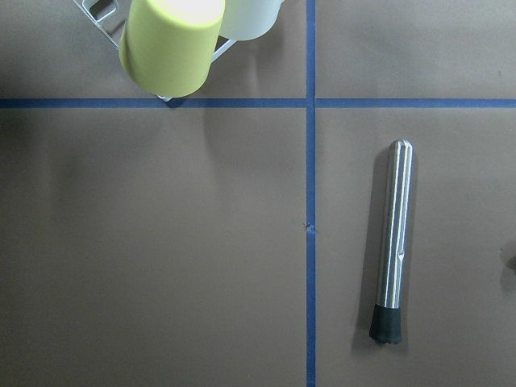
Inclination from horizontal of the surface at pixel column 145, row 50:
59 deg
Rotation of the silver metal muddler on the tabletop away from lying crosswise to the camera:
86 deg
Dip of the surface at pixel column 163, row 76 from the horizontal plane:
67 deg
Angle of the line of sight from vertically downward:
1 deg
